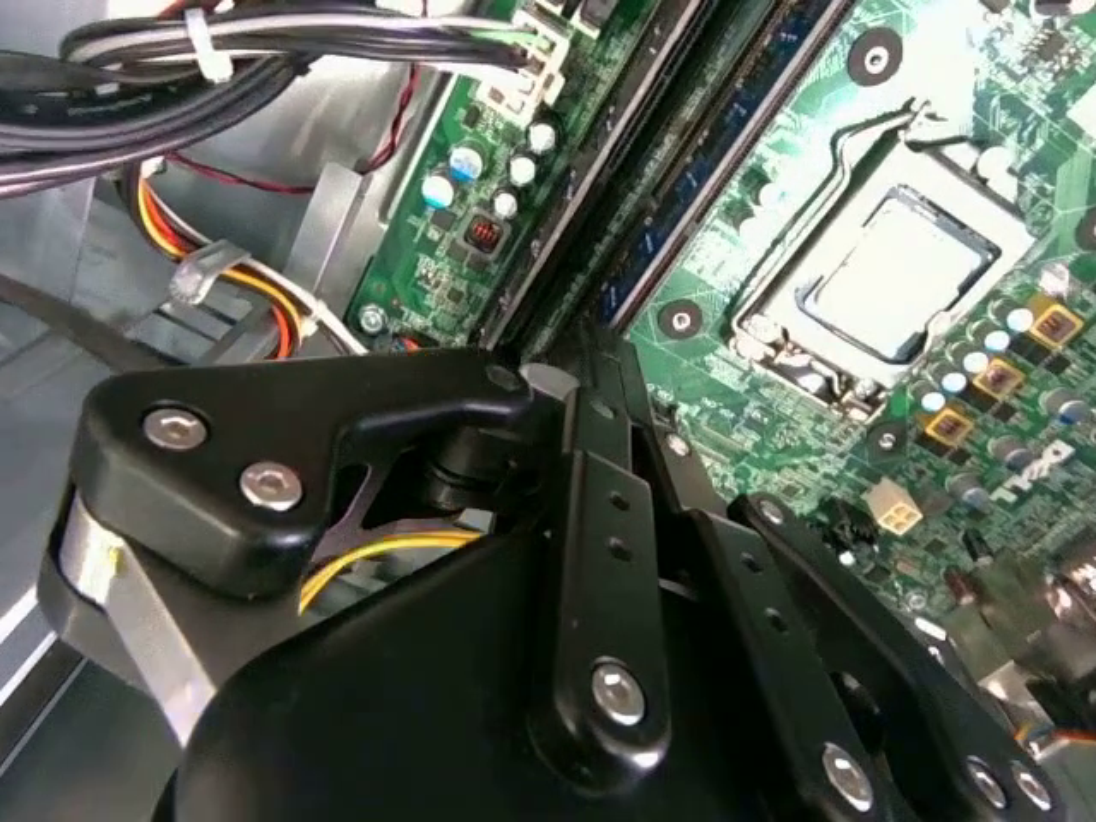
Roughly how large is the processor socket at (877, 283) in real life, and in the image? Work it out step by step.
True size ≈ 7.1 cm
Edge pixels: (809, 394), (962, 146)
Size in pixels = √((962 - 809)² + (394 - 146)²) = 291 px
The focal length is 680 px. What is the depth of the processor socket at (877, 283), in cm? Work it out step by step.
Distance from the camera = focal length · true size / size in pixels = 680 · 7.1 / 291 = 16.6 cm
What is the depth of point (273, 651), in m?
0.06
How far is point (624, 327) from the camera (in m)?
0.18
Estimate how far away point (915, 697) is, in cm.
9.0
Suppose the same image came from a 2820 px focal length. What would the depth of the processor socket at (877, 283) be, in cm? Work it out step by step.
Distance from the camera = focal length · true size / size in pixels = 2820 · 7.1 / 291 = 68.8 cm
